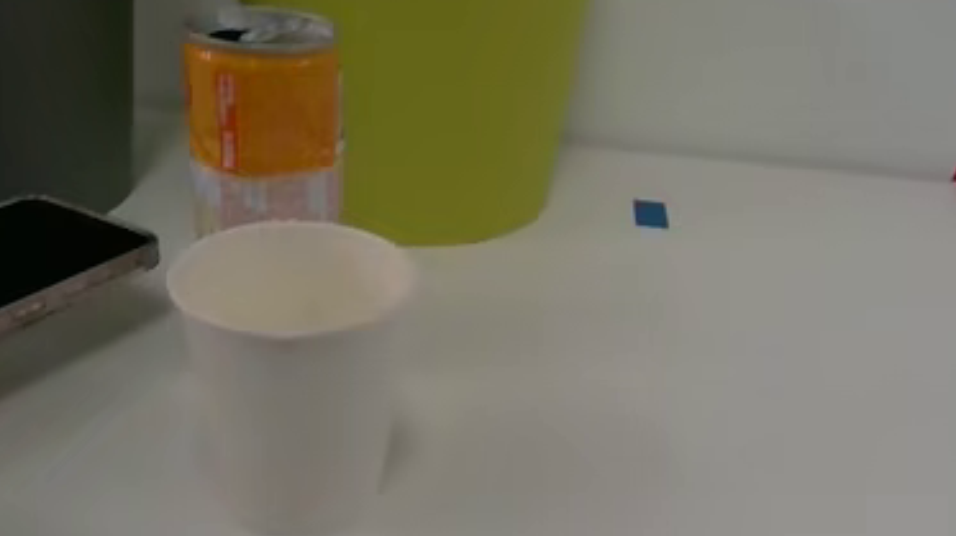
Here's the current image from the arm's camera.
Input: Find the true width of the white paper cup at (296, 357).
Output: 5.6 cm.
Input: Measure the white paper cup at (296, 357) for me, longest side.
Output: 9.9 cm.
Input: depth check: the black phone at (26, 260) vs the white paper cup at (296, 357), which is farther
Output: The black phone.
